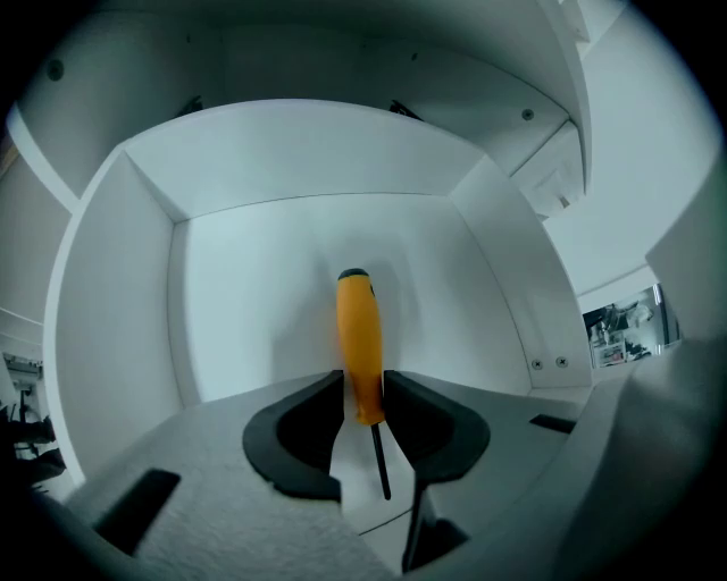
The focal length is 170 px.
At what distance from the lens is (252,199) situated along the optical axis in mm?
116

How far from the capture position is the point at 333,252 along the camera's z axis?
0.128m

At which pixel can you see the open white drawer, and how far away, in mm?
(284,244), 119 mm

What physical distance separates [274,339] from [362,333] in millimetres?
56

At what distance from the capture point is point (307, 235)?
0.416ft

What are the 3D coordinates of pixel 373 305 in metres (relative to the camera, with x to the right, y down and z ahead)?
(0.006, 0.013, 0.106)

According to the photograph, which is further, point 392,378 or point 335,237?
point 335,237

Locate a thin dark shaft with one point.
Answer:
(382,463)

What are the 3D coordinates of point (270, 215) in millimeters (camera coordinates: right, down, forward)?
(-74, -57, 124)

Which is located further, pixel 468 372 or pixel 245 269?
pixel 468 372

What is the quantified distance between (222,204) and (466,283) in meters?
0.230

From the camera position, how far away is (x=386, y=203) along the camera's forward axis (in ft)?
0.528

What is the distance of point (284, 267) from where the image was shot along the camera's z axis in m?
0.114

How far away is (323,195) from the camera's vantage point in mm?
143

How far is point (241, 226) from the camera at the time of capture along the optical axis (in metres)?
0.114

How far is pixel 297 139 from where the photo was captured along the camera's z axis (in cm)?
8.9

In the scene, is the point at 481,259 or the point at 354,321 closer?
the point at 354,321

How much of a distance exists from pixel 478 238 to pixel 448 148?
4.40 inches

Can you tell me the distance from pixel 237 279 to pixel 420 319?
13.7 centimetres
